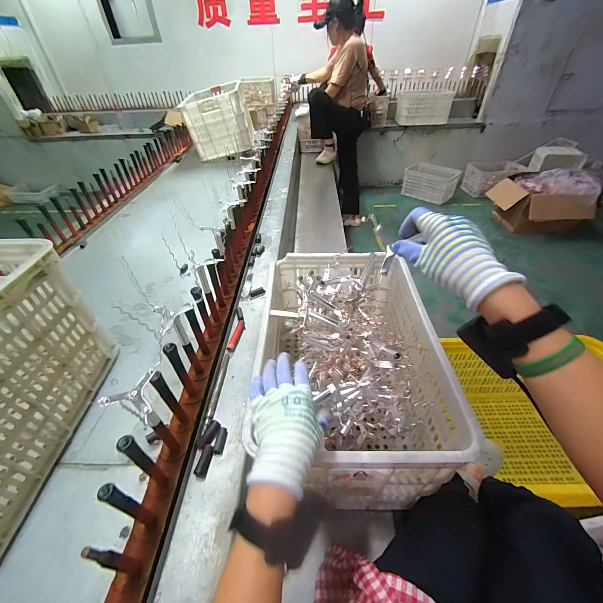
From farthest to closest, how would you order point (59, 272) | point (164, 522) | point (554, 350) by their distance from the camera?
1. point (59, 272)
2. point (164, 522)
3. point (554, 350)

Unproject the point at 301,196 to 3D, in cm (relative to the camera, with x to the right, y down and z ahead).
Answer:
(-0.1, -70.8, 193.2)

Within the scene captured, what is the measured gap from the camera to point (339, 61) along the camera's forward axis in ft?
7.316

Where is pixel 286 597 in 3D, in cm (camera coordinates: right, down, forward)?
(-2.6, 52.9, 51.3)

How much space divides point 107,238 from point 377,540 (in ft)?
4.304

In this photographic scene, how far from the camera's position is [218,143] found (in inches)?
75.07

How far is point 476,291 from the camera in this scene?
0.936 feet

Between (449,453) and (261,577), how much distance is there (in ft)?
0.921

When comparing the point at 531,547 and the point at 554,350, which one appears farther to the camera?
the point at 531,547

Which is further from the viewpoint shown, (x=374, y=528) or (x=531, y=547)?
(x=374, y=528)

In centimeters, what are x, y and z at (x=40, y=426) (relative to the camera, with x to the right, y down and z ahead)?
(-44.9, 21.5, 49.5)

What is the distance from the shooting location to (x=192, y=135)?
1821mm

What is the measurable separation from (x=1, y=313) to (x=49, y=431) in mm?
226

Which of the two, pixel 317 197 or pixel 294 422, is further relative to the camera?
pixel 317 197

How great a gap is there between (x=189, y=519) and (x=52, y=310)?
43.6 centimetres

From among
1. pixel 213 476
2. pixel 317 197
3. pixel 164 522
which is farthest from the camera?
pixel 317 197

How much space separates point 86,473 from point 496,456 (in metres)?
1.001

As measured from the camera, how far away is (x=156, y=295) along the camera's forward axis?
839 mm

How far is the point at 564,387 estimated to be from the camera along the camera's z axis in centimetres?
24.7

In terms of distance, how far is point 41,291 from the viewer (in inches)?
19.77

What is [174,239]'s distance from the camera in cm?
117.7

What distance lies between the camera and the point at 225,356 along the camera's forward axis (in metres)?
0.670

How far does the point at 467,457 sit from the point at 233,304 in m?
0.605
